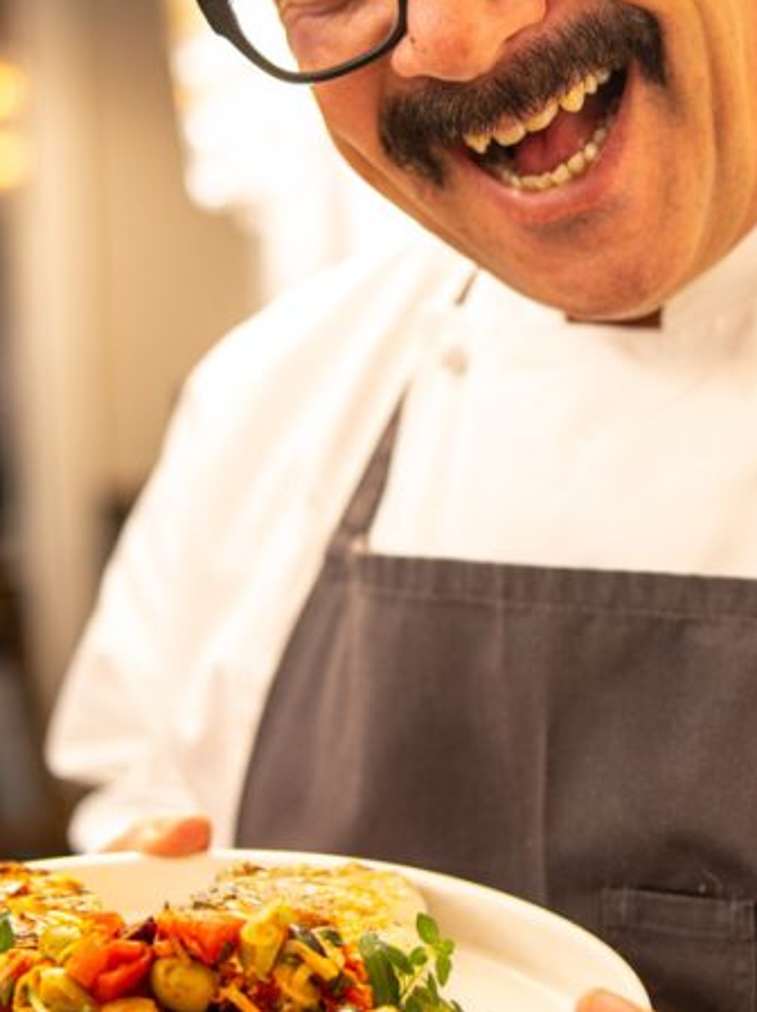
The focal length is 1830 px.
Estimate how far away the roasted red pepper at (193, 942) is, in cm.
69.8
